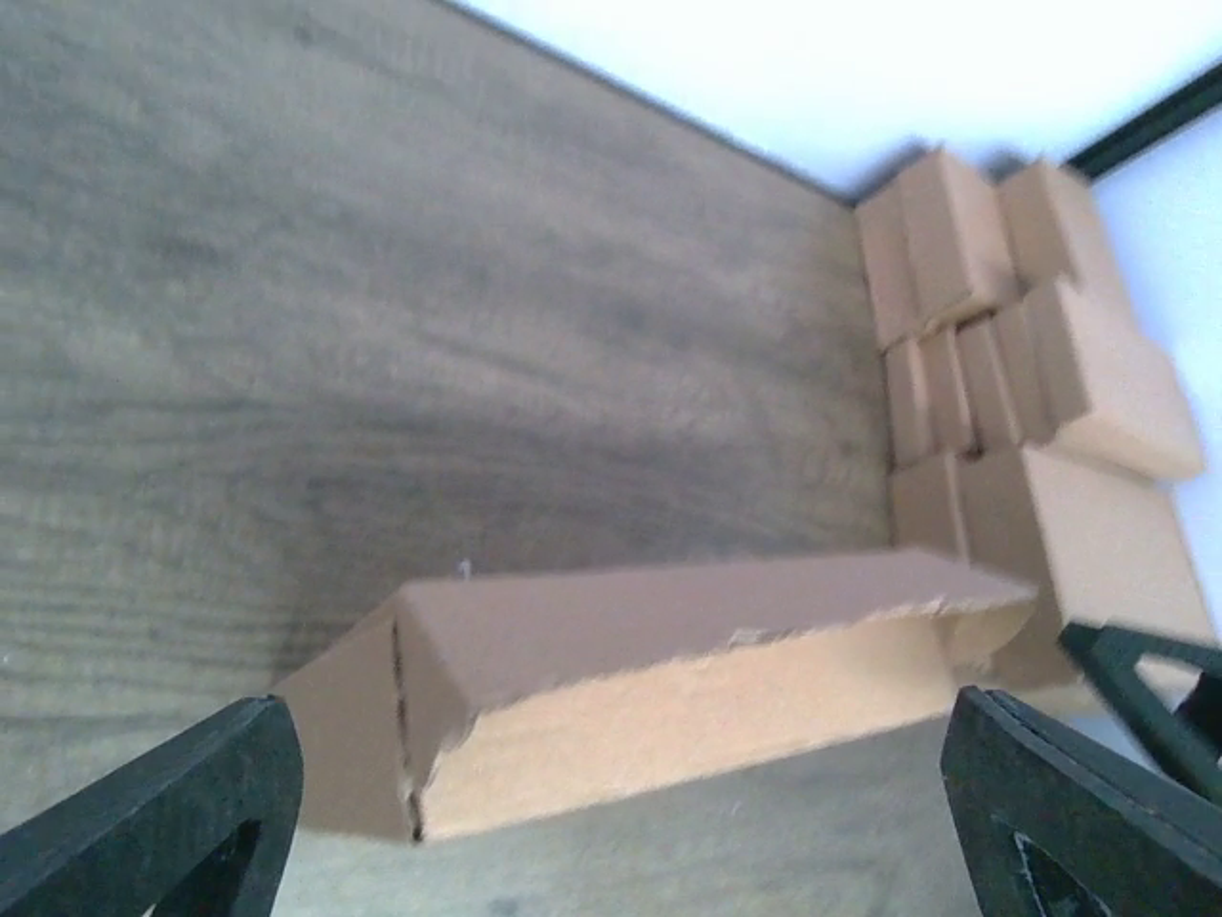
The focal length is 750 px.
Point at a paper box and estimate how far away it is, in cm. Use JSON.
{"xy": [1114, 392], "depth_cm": 61.9}
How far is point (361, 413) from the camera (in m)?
0.421
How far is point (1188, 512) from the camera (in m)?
0.704
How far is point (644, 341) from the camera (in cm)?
56.8
